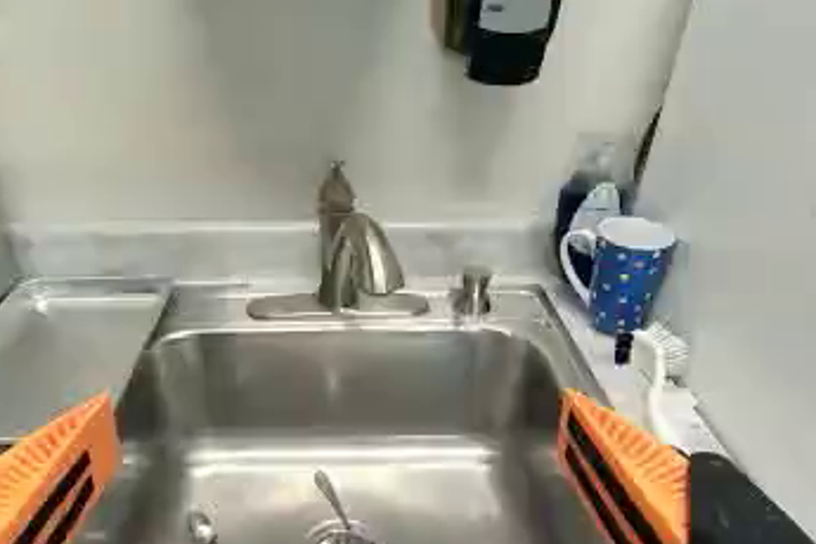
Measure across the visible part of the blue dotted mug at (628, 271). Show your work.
True size ≈ 11.7 cm
Opposite edges: (576, 289), (670, 257)
Size in the image = sqrt((670 - 576)^2 + (289 - 257)^2) = 99 px
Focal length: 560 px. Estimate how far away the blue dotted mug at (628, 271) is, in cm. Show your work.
Distance from the camera = focal length * true size / size in the image = 560 * 11.7 / 99 = 66.2 cm
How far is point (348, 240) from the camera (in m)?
0.626
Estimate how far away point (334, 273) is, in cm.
71.2
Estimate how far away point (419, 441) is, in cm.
77.9
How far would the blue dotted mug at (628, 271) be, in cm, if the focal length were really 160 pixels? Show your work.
Distance from the camera = focal length * true size / size in the image = 160 * 11.7 / 99 = 18.9 cm
